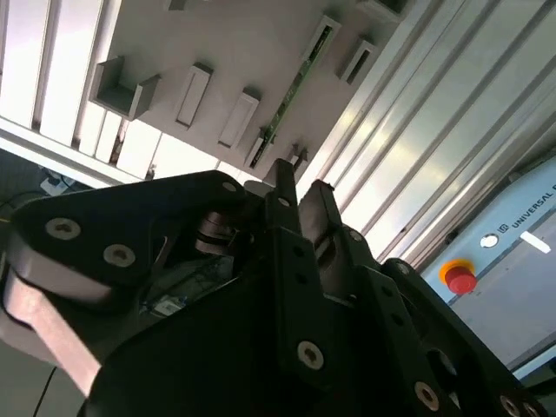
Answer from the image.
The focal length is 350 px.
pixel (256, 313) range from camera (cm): 8
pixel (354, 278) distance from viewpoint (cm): 10
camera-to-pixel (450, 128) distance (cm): 33
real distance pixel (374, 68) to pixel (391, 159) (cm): 9
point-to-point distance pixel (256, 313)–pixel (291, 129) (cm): 27
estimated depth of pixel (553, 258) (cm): 37
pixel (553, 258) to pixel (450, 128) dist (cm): 19
